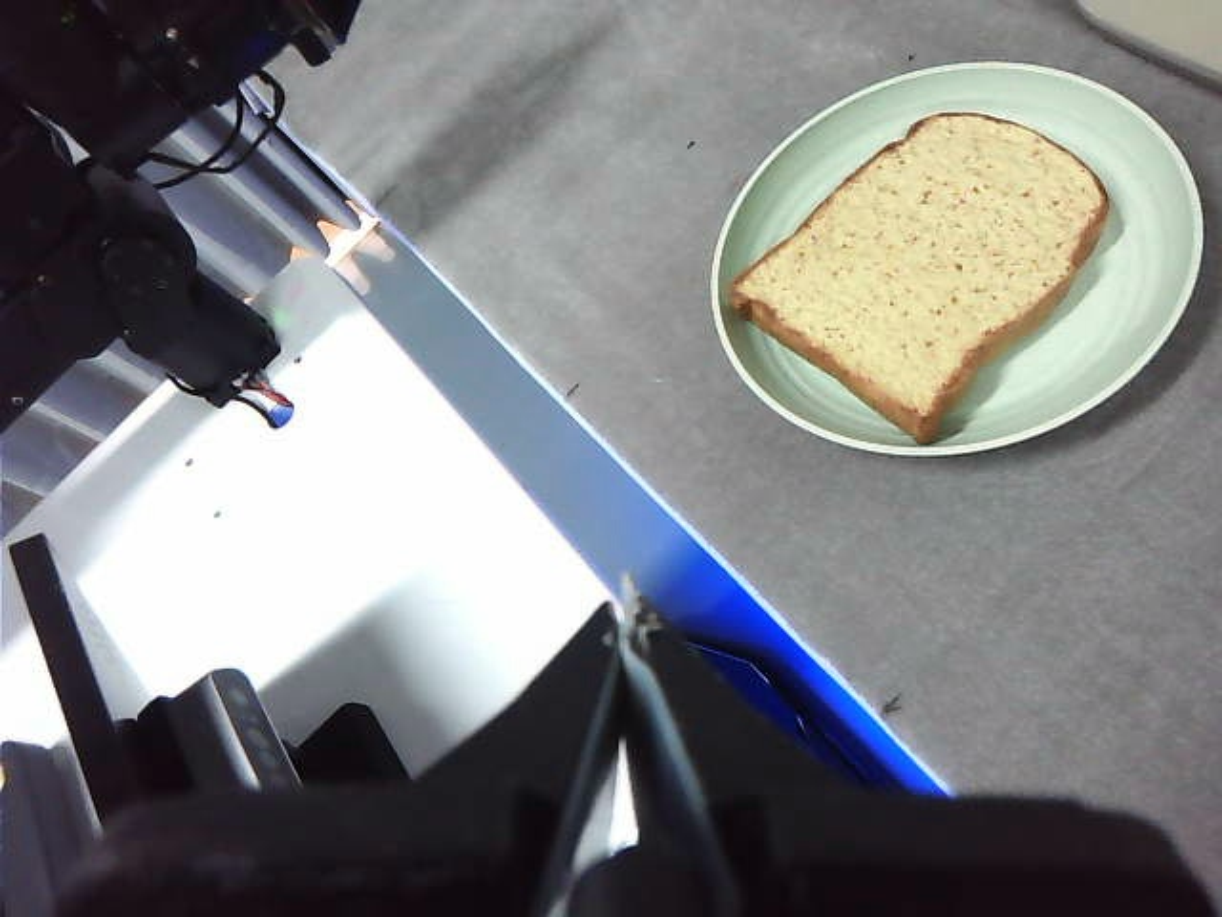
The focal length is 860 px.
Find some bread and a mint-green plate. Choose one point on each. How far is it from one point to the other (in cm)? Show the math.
Bread: pixel (948, 247), depth ≈ 37.3 cm
Mint-green plate: pixel (1127, 300), depth ≈ 35.3 cm
Offset in the image plane ≈ 7.1 cm
Depth offset = 37.3 - 35.3 = 2.0 cm
Straight-line distance = √(offset in the image plane² + depth offset²) = √(7.1² + 2.0²) = 7.4 cm
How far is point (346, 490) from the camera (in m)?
0.475
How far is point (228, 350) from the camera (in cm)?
50.0
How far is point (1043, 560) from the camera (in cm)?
33.2
